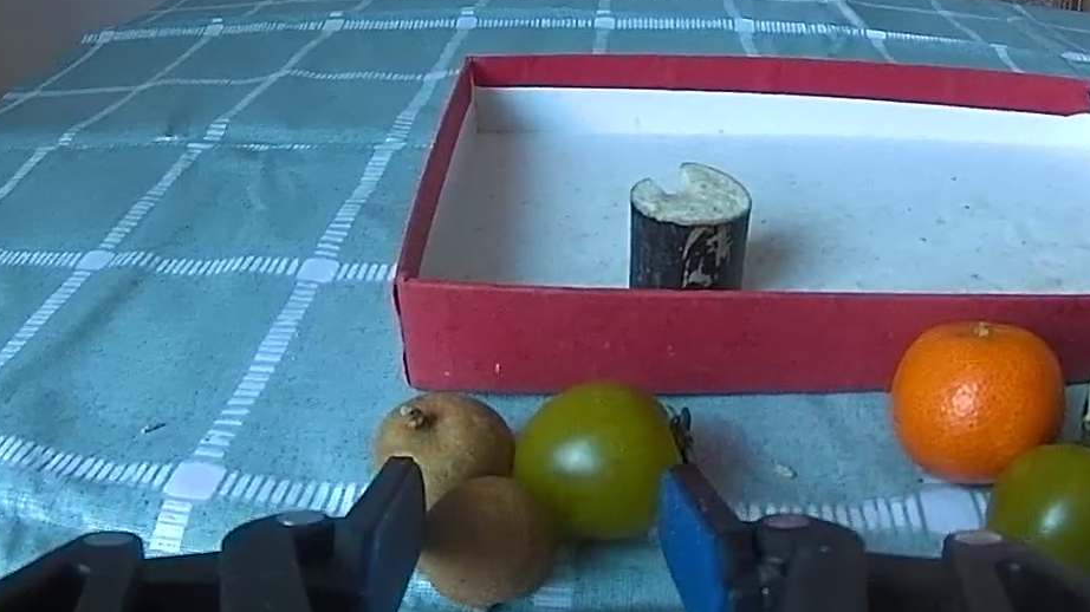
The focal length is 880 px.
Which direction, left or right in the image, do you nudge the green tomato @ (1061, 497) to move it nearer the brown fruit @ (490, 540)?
Left
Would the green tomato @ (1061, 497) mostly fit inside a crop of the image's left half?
No
